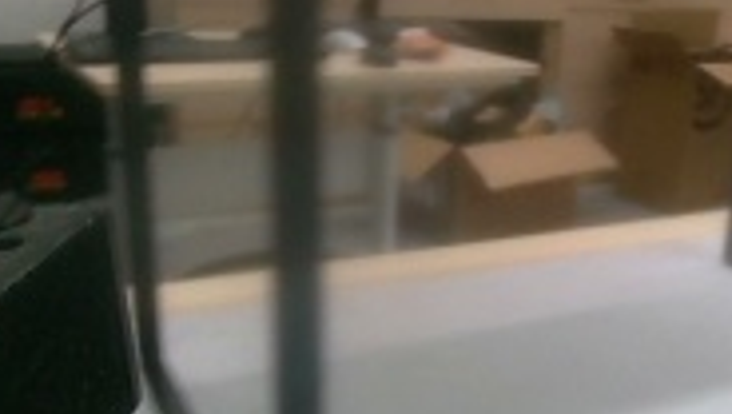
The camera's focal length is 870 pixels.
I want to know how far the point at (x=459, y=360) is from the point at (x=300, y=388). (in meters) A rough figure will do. approx. 0.22 m
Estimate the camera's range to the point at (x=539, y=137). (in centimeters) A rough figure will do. approx. 251 cm
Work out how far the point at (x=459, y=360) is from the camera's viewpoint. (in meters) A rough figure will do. approx. 0.40 m
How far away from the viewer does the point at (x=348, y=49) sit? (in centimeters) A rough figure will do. approx. 159 cm
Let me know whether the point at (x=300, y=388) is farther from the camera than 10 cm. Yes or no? yes
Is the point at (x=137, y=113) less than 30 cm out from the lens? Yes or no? no
